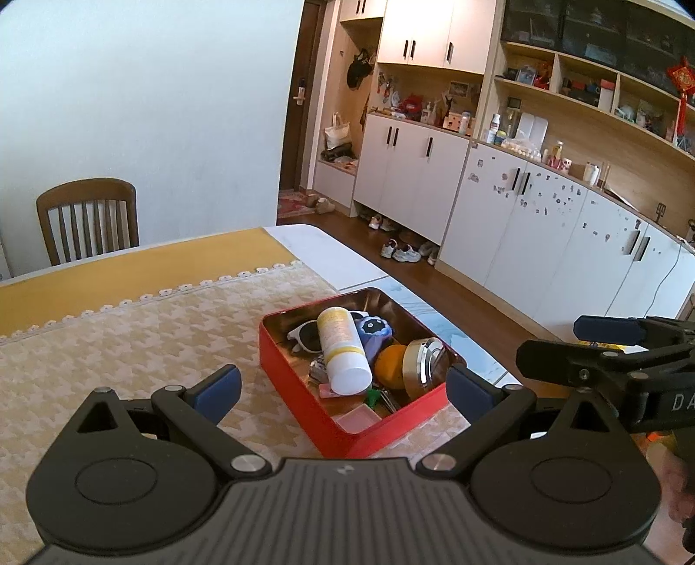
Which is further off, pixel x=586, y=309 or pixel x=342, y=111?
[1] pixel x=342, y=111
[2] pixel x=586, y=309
[1] pixel x=342, y=111
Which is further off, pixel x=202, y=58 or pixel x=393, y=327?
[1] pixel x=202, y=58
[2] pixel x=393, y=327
[1] pixel x=202, y=58
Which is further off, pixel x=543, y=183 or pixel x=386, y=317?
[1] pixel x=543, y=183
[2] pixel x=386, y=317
[1] pixel x=543, y=183
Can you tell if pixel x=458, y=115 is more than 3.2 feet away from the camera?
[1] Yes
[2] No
[1] Yes
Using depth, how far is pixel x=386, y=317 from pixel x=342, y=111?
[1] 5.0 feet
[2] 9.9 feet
[2] 9.9 feet
